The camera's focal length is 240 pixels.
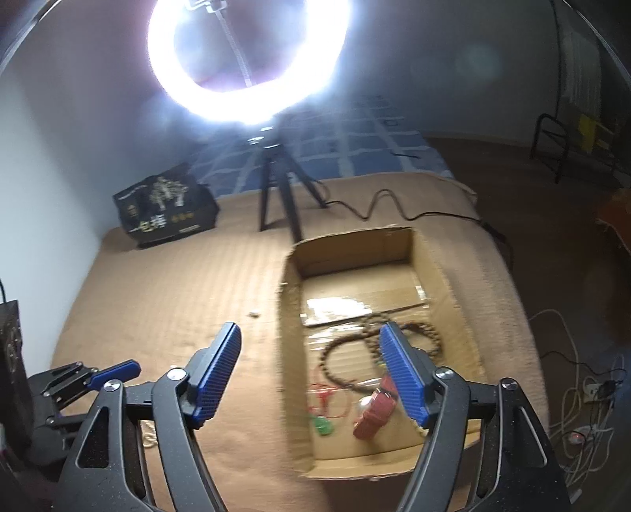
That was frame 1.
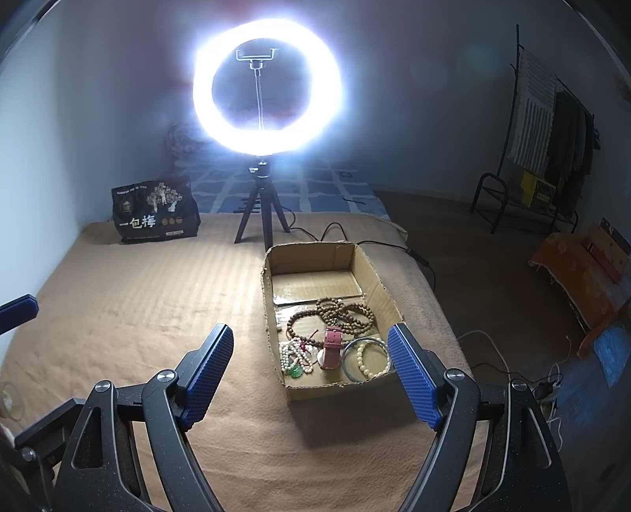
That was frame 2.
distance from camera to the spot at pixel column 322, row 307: 0.382m
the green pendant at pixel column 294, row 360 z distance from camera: 0.295m
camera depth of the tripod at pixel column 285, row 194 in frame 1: 0.329m
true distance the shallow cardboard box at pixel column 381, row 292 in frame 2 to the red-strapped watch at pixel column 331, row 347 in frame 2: 0.132m
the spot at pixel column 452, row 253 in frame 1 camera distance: 0.314m
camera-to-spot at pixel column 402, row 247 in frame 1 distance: 0.302m
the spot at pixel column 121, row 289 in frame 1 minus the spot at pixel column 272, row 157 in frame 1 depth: 0.102m
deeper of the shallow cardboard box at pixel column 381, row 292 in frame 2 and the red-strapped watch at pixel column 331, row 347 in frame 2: the shallow cardboard box
